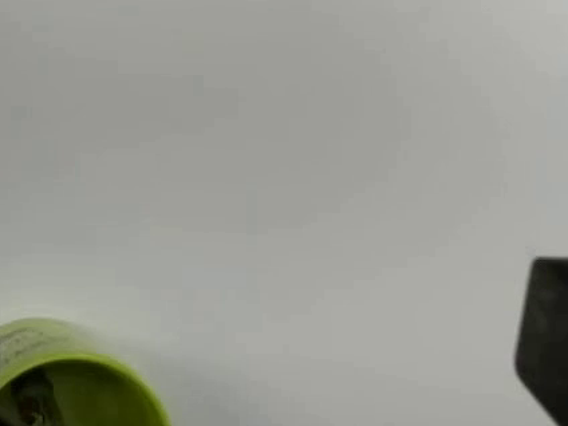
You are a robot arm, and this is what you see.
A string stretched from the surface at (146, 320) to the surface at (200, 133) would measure 95 mm.
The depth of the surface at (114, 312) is 472 mm.
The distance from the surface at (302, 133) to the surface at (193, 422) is 153 mm.
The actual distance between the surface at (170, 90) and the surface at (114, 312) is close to 112 mm.
